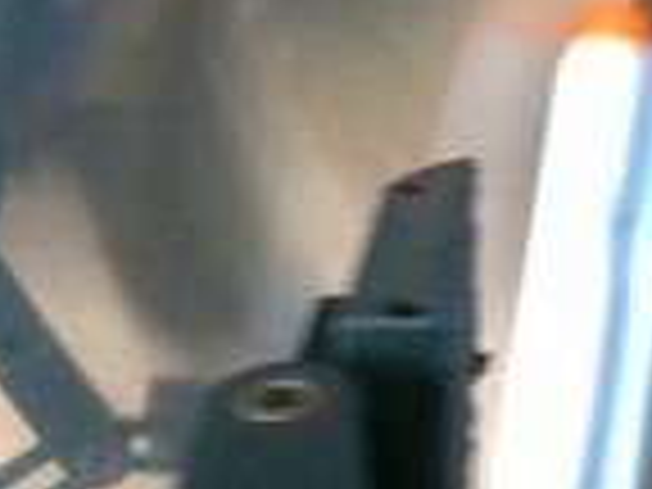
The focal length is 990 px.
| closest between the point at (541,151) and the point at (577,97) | The point at (577,97). |
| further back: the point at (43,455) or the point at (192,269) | The point at (192,269). |
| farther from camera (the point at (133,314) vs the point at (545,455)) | The point at (133,314). |
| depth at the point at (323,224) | 209 mm. |
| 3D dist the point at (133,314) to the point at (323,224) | 51 mm. |
